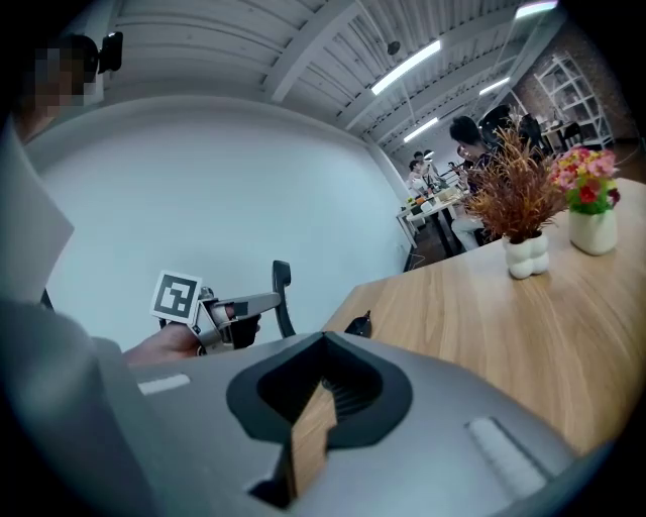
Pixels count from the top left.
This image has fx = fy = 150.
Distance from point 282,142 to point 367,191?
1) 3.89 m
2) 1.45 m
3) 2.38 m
2
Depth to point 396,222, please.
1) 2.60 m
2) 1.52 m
1
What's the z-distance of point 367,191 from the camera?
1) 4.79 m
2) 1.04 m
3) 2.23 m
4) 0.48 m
3
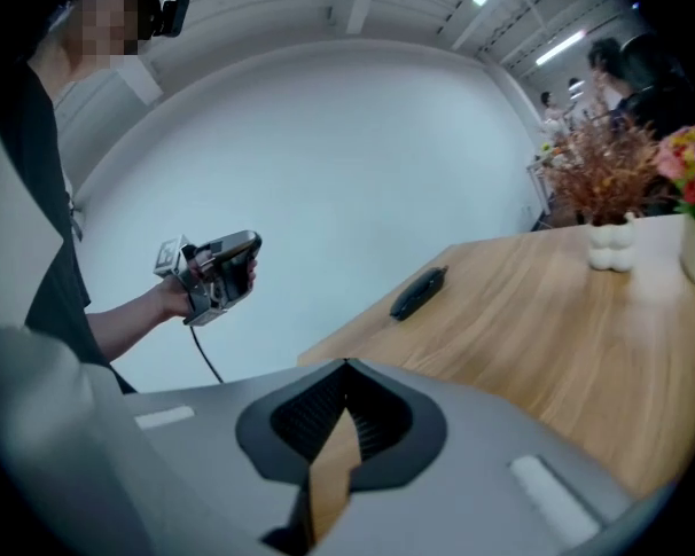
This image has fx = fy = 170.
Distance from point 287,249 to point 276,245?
0.05 m
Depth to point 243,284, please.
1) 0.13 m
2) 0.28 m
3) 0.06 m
2
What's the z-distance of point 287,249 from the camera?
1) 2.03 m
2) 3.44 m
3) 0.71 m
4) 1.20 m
3
